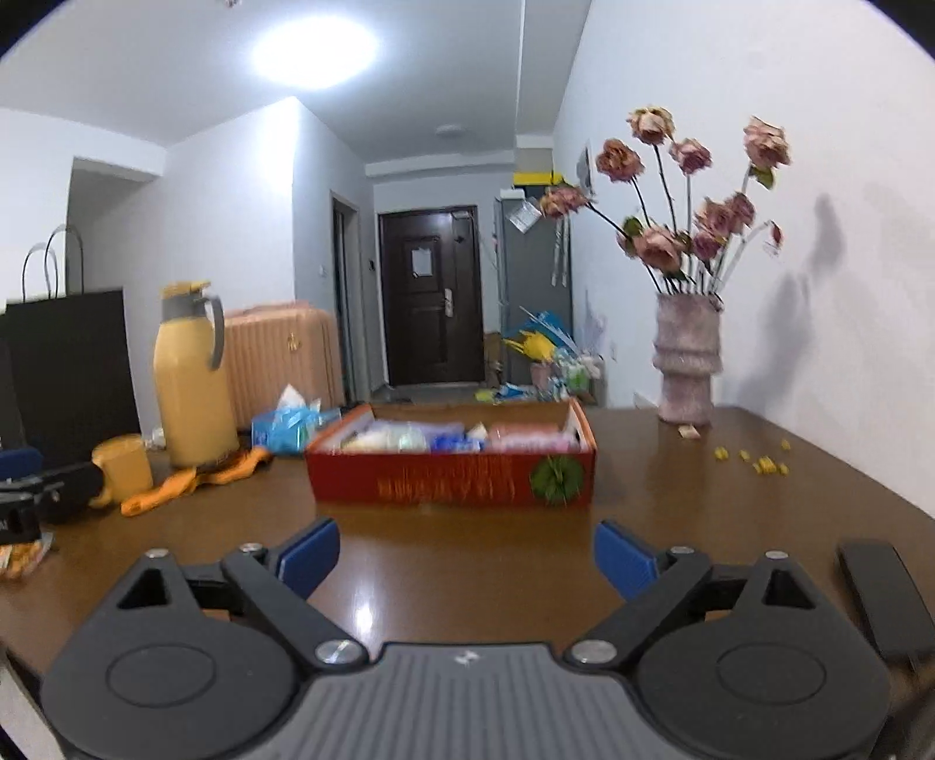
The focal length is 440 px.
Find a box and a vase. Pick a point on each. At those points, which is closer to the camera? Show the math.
Box: pixel (482, 479), depth ≈ 45.3 cm
Vase: pixel (686, 357), depth ≈ 68.7 cm
Depths: 45.3 < 68.7
Closer to the camera: box
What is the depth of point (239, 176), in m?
2.55
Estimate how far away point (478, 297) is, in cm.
484.0
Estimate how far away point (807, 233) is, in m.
0.53
